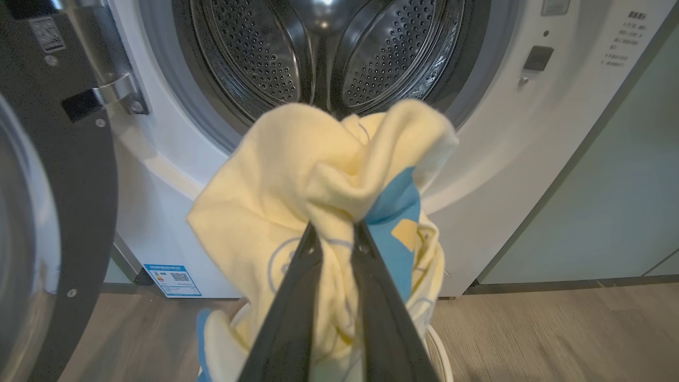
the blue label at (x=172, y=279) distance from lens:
45.0 cm.
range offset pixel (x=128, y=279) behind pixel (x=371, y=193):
36.7 cm.
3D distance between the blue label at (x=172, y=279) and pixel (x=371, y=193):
50.1 cm.
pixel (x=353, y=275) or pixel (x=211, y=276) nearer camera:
Pixel (x=353, y=275).
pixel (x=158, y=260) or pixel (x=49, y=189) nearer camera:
Pixel (x=49, y=189).
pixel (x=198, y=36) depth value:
24.7 cm.
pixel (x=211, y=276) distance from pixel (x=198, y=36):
36.6 cm.
